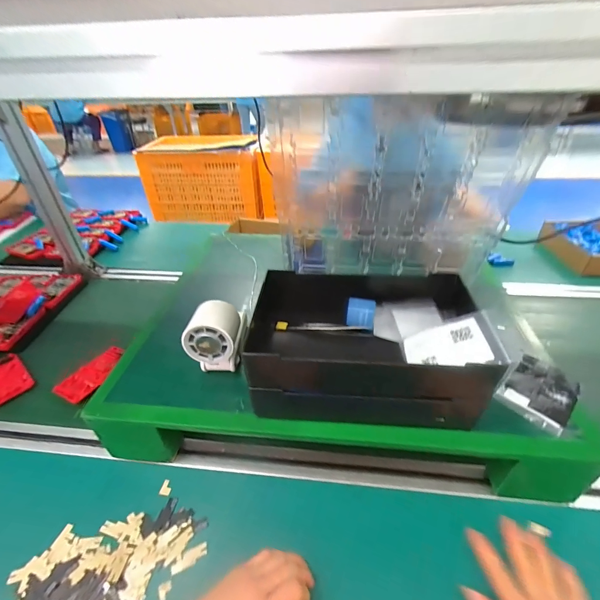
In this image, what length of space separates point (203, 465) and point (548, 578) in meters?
0.417

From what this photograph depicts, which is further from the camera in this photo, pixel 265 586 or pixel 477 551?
pixel 477 551

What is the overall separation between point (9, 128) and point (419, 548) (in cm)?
93.2

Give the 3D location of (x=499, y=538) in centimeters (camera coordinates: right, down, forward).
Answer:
(22.5, 26.9, 37.4)

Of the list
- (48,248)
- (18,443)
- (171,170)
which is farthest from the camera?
(171,170)

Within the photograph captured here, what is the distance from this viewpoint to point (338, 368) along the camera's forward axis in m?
0.451

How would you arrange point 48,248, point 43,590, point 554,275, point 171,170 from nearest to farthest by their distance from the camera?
point 43,590
point 554,275
point 48,248
point 171,170

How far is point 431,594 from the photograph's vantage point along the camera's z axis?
359 millimetres

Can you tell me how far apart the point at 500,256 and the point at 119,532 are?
0.925m

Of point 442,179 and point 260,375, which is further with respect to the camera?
point 260,375

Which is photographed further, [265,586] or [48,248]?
[48,248]

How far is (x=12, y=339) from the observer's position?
662 millimetres

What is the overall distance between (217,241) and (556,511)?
69.8 cm

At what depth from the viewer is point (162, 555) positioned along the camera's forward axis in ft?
1.257

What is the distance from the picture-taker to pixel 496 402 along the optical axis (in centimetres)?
40.3

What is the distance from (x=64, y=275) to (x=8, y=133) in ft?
1.062

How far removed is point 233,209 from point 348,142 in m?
1.609

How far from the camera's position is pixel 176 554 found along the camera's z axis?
0.382m

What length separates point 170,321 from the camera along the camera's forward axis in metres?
0.546

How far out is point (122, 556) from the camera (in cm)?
37.8

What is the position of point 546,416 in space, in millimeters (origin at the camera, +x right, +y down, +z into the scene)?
(286, 135, 384)

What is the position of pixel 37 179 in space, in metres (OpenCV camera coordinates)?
(-0.539, -0.249, 0.683)

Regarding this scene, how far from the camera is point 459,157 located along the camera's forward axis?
325 millimetres
